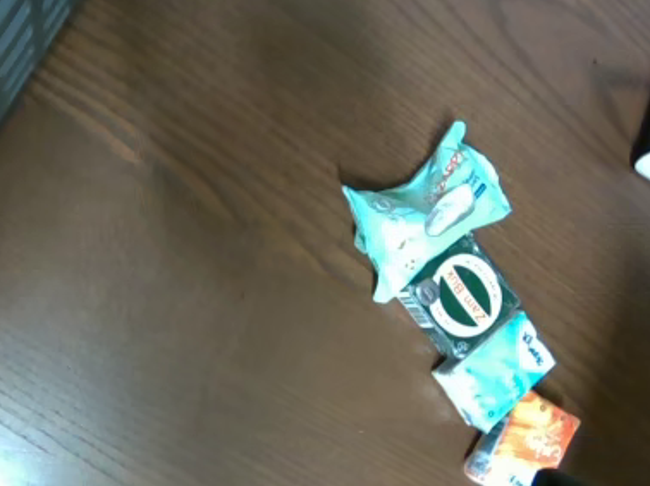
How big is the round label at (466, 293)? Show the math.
Actual size ~ 5.6 cm
Edges: (466, 255), (466, 337)
Apparent size = 337 - 255 = 82 px
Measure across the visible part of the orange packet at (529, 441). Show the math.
Actual size ~ 7.6 cm
Edges: (484, 485), (562, 410)
Apparent size = sqrt((562 - 484)**2 + (485 - 410)**2) = 108 px
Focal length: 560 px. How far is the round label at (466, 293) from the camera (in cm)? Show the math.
Distance from the camera = focal length * actual size / apparent size = 560 * 5.6 / 82 = 38.2 cm
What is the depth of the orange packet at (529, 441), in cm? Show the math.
Distance from the camera = focal length * actual size / apparent size = 560 * 7.6 / 108 = 39.4 cm
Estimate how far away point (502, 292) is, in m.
0.382
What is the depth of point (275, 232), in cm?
36.9
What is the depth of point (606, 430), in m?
0.433
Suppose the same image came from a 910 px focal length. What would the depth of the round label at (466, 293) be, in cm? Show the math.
Distance from the camera = focal length * actual size / apparent size = 910 * 5.6 / 82 = 62.1 cm
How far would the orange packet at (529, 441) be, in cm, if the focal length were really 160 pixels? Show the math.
Distance from the camera = focal length * actual size / apparent size = 160 * 7.6 / 108 = 11.3 cm
